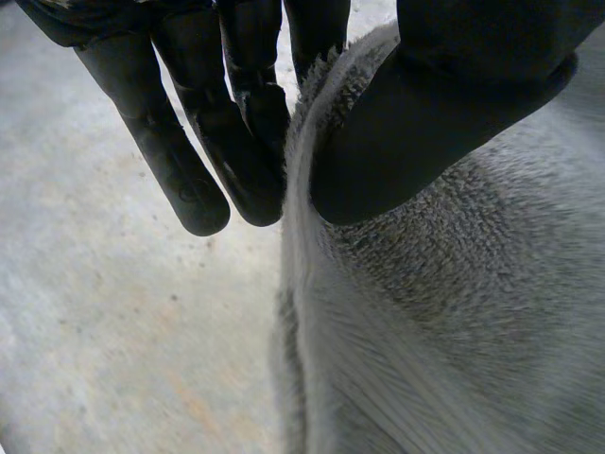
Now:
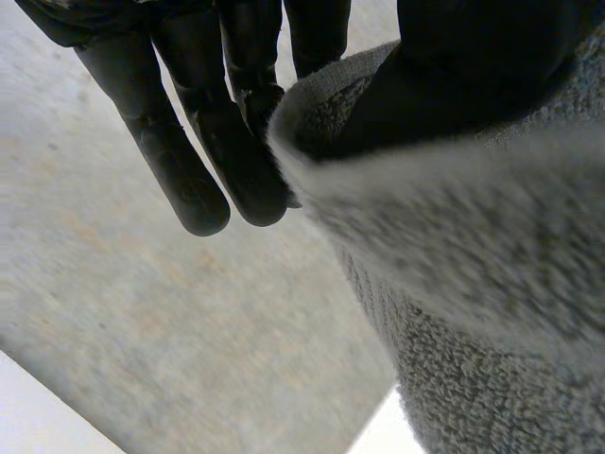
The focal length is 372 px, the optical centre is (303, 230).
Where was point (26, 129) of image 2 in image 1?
[150, 276]
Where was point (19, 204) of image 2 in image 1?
[129, 363]
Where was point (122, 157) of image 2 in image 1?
[243, 307]
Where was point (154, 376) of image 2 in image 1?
out of view
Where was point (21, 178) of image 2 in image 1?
[136, 331]
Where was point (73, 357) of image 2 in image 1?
out of view
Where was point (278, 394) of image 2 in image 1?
out of view
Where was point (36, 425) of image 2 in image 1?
out of view
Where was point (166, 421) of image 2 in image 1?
out of view
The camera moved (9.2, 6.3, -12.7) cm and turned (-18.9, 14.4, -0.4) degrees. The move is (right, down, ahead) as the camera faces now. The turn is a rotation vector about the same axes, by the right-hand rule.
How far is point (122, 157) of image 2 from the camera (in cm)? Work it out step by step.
In image 1: (243, 307)
Lens distortion: small
With the camera's turn undone = (243, 307) rotated by (18.9, -14.4, 0.4) degrees = (141, 183)
Parallax in y = 183 - 157 = 26 px
Pixels from centre = 183 - 230 = -47 px
Depth = (focal length × move down - pixels from centre × move ahead) / parallax = (372 × 6.3 - (-47) × (-12.7)) / 26 = (2343.6 - 596.9) / 26 = 1746.7 / 26 = 67.2 cm
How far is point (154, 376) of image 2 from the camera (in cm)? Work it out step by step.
In image 1: out of view, so can't triangulate
Estimated depth ≈ 62.4 cm
